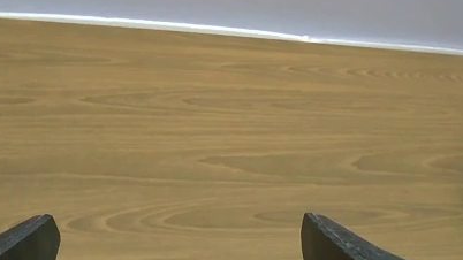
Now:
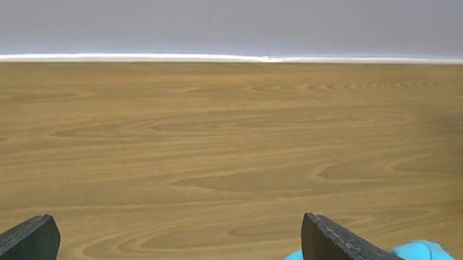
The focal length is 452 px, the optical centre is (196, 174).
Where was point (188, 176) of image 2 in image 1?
[217, 154]
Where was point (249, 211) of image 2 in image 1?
[277, 195]
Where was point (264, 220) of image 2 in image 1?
[292, 206]
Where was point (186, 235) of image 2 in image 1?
[211, 214]
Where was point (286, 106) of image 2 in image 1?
[323, 89]
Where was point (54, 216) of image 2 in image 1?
[79, 184]
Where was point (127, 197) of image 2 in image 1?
[154, 170]
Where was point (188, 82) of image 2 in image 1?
[224, 56]
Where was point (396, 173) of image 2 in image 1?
[433, 169]
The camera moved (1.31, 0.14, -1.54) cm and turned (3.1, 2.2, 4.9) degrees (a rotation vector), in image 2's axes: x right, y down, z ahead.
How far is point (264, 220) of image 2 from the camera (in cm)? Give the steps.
In image 1: (292, 206)
Lens distortion: small
Corrected for the turn = (292, 206) rotated by (-3.1, -2.2, -4.9) degrees = (278, 223)
Shift in x = 278 − 264 = 14 px
Pixels from centre = 278 − 196 = 82 px
Depth = (focal length × move right − pixels from centre × move ahead) ÷ shift = (452 × 1.31 − 82 × (-1.54)) ÷ 14 = (592.12 − (-126.28)) ÷ 14 = 718.4 ÷ 14 = 51.3 cm
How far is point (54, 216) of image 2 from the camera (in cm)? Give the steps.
In image 1: (79, 184)
Lens distortion: small
Corrected for the turn = (79, 184) rotated by (-3.1, -2.2, -4.9) degrees = (62, 220)
Shift in x = 62 − 54 = 8 px, too small to triangulate
Depth by eye ≈ 46.2 cm
